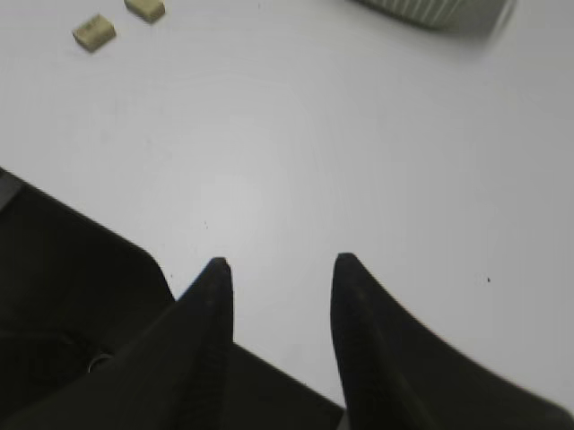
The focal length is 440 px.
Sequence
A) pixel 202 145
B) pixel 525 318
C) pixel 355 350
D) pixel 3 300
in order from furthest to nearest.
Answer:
pixel 3 300, pixel 202 145, pixel 525 318, pixel 355 350

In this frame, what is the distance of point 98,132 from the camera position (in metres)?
0.370

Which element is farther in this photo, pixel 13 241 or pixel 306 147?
pixel 13 241

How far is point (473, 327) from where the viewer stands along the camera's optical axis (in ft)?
1.048

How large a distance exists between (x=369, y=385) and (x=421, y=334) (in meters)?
0.014

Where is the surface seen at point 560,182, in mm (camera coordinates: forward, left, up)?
(376, -230, 14)

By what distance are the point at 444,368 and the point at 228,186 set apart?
0.297 meters

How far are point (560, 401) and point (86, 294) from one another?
95.4cm

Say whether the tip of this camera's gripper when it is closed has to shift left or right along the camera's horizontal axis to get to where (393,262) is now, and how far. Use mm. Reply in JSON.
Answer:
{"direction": "right", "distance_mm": 81}

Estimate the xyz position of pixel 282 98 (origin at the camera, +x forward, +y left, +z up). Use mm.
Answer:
(395, 5, 89)

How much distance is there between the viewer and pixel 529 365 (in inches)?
12.23

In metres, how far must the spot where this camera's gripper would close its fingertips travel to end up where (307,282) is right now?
0.209

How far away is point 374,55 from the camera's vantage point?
423 millimetres

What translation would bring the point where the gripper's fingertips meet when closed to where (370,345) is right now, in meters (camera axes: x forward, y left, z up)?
(-0.039, -0.016, -0.002)

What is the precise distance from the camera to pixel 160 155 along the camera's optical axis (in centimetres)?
36.4

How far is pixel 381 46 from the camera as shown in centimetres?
42.8

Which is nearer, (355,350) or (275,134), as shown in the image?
(355,350)

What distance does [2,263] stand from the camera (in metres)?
1.021

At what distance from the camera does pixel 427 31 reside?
1.440 ft

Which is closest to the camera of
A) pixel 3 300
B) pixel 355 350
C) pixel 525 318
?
pixel 355 350

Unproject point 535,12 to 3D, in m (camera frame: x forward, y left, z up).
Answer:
(0.459, -0.255, 0.192)

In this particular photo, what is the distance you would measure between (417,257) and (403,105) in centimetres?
14.4

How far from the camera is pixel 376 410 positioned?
0.078 metres

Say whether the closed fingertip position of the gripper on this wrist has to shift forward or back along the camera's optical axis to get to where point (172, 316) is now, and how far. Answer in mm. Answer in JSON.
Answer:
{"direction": "back", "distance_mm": 34}

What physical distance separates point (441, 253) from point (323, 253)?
0.092m

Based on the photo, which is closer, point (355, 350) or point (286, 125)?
point (355, 350)

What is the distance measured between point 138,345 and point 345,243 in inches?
10.72
